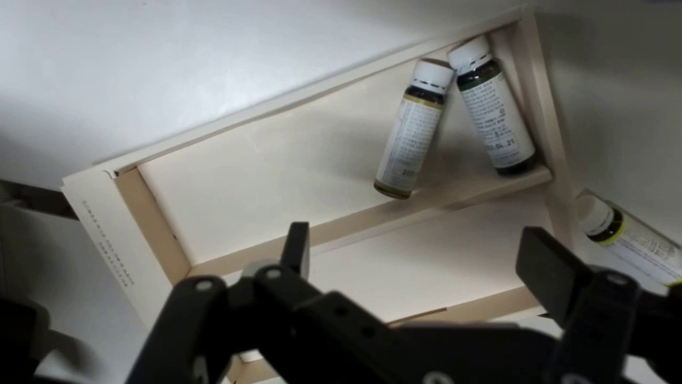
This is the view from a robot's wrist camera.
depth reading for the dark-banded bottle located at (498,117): 0.212 m.
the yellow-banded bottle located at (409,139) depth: 0.222 m.
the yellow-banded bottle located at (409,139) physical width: 0.024 m.
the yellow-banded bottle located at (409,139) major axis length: 0.081 m.
